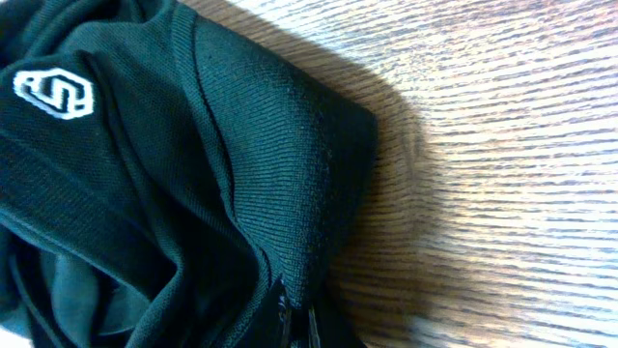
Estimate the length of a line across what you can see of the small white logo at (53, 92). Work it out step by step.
Actual size ≈ 1.3 cm
Opposite edges: (45, 111), (65, 70)
Size in the image = sqrt((65 - 45)^2 + (111 - 70)^2) = 46 px
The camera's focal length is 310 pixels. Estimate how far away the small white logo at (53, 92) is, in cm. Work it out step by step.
Distance from the camera = focal length * actual size / size in the image = 310 * 1.3 / 46 = 8.8 cm
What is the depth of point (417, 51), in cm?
8.6
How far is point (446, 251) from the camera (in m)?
0.087
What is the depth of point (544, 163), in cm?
7.4
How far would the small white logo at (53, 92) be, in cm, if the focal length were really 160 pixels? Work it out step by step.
Distance from the camera = focal length * actual size / size in the image = 160 * 1.3 / 46 = 4.5 cm
